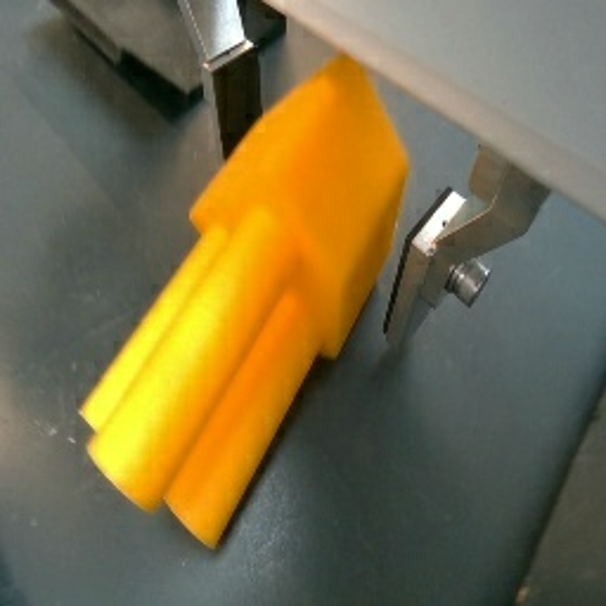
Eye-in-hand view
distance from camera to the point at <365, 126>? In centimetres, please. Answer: Approximately 10.2 cm
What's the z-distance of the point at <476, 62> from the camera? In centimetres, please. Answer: Approximately 6.1 cm
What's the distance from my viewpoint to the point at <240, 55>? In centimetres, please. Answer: Approximately 14.6 cm
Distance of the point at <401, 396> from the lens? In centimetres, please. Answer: Approximately 13.4 cm
